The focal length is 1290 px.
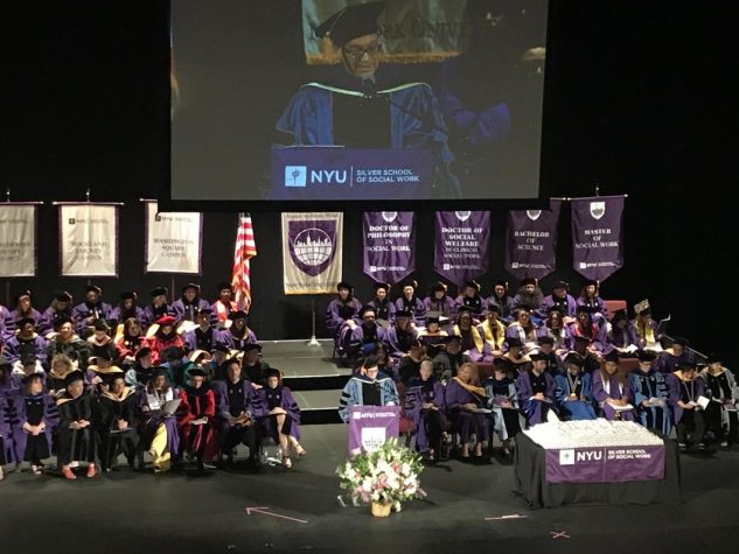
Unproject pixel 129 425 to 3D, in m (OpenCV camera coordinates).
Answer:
(-2.52, 1.56, 13.57)

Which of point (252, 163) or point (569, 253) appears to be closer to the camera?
point (252, 163)

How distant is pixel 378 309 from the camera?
17.2 metres

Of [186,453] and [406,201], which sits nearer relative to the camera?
[186,453]

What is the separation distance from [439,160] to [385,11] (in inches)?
80.1

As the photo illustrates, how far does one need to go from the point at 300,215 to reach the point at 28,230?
3.66 m

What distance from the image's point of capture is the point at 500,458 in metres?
14.3

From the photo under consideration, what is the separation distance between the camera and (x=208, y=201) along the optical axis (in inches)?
638

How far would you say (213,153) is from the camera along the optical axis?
1608 cm

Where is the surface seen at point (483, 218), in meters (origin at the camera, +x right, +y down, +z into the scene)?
(1.62, -0.83, 18.34)

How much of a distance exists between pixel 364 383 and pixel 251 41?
182 inches

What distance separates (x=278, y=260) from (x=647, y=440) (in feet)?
23.4

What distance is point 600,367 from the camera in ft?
49.0

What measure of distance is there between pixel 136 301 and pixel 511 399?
548 cm

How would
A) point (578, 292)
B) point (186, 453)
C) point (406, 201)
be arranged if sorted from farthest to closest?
point (578, 292)
point (406, 201)
point (186, 453)

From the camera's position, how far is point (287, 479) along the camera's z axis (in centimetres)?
1346

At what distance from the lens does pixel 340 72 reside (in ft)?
52.9

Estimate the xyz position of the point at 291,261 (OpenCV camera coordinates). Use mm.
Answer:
(-1085, -211, 17943)

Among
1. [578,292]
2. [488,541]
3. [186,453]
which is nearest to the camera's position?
[488,541]

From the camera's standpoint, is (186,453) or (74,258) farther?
(74,258)

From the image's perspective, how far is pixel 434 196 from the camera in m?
16.7

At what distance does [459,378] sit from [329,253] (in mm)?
4243

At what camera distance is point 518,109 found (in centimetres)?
1688
